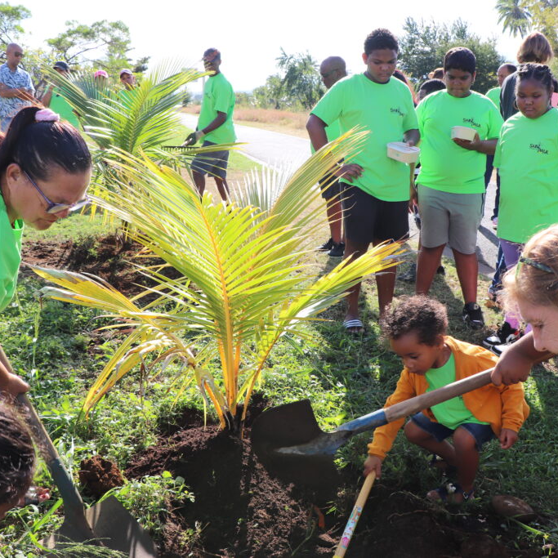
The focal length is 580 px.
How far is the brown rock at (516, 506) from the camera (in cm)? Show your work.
Edge pixels: (490, 502), (535, 513)
Actual span ≈ 20.9 cm
Span in the image = √((535 - 490)² + (513 - 502)²) = 46 px
Distance = focal length · actual span / span in the image = 580 · 20.9 / 46 = 263.5 cm
